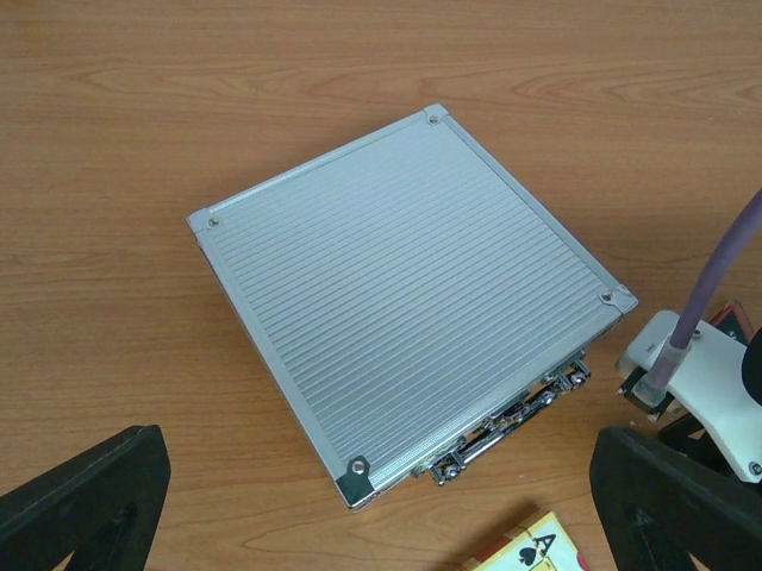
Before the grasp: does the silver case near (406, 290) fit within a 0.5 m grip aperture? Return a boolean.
true
